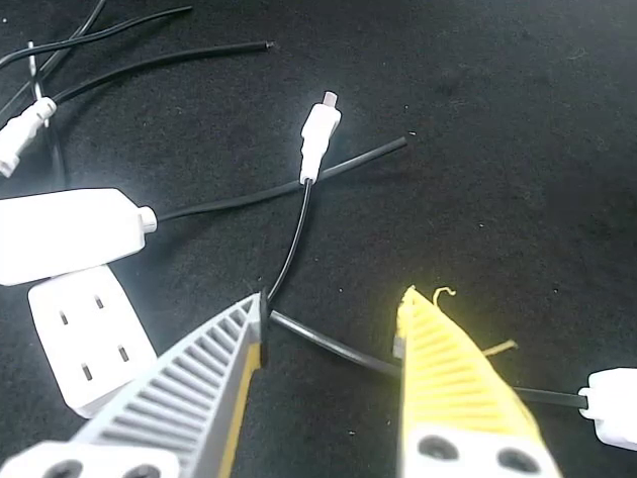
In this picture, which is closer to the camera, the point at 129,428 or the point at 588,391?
the point at 129,428

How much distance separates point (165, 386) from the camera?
0.289ft

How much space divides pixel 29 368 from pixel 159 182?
92 mm

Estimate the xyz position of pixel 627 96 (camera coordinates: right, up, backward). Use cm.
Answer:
(21.1, 9.7, -31.7)

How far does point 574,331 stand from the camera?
0.213m

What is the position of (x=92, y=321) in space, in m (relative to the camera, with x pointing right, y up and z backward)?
(-0.077, -0.028, -0.156)

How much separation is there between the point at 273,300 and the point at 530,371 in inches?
4.45

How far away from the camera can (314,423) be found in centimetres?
17.2

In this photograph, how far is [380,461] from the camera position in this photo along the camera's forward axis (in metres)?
0.170

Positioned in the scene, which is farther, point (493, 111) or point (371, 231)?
point (493, 111)

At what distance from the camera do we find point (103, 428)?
0.076 metres

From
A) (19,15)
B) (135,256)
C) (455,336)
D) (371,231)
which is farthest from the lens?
(19,15)

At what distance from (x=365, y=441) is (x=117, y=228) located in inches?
4.71

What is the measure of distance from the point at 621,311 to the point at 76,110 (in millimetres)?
281

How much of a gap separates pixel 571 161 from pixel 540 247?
0.072m

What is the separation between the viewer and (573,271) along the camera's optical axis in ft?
0.758

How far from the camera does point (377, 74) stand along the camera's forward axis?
0.922 feet

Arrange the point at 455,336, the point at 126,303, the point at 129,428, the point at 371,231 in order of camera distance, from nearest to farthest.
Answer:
1. the point at 129,428
2. the point at 455,336
3. the point at 126,303
4. the point at 371,231

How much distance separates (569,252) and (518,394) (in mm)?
85

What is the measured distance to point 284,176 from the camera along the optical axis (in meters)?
0.227

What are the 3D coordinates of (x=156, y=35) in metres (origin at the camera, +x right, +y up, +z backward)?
(-0.092, 0.115, -0.259)

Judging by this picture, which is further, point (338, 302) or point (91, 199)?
point (338, 302)

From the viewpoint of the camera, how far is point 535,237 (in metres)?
0.238
